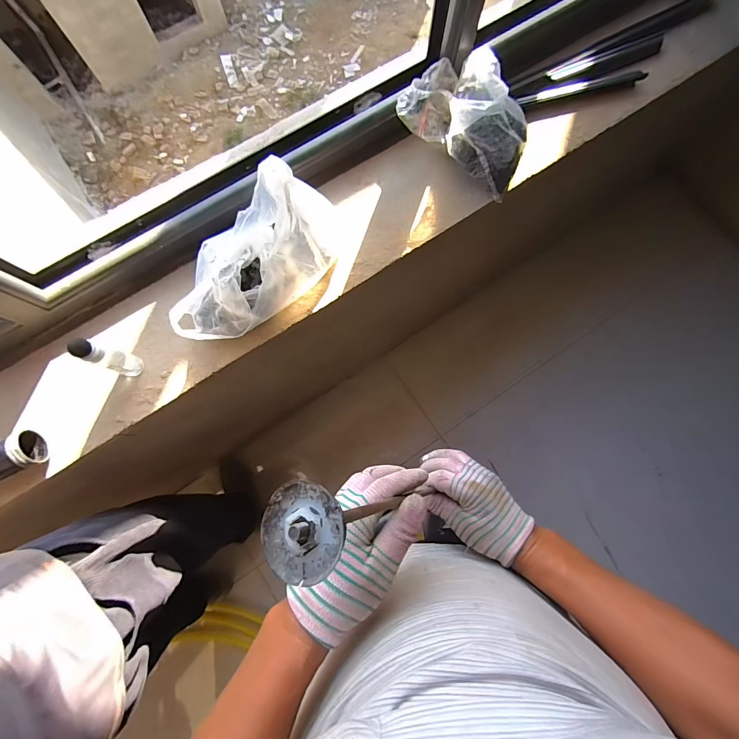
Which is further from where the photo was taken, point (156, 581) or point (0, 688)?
point (156, 581)

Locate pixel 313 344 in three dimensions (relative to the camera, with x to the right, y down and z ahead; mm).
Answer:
(-228, -101, 1475)

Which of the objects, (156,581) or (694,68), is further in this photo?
(694,68)

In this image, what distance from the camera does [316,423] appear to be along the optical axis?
1573 mm

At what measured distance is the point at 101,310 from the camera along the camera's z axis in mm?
647

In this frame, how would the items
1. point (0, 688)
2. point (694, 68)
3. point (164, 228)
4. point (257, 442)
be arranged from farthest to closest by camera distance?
point (257, 442), point (694, 68), point (164, 228), point (0, 688)

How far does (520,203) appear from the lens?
1.58m

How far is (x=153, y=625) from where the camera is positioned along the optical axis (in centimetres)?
103.4

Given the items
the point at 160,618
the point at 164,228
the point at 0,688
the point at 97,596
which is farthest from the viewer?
the point at 160,618

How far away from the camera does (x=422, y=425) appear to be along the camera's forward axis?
1.59 metres

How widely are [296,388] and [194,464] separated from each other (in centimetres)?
45.2

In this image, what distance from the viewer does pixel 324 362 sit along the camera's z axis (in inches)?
60.09

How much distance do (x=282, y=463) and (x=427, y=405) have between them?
0.67 meters

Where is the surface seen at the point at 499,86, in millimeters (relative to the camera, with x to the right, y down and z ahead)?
(217, -473, 604)

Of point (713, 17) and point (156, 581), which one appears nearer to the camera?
point (156, 581)

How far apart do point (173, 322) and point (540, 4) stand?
3.132 feet

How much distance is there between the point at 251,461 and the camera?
138.4 cm

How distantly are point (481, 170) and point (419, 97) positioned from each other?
167 millimetres

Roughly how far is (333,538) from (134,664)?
0.60m

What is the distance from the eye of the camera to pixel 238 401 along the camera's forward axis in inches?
50.90

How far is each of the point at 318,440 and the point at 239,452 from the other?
35.6 centimetres

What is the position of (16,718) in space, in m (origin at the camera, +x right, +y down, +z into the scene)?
(-0.349, 0.344, 0.357)

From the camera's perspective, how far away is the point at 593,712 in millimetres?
222
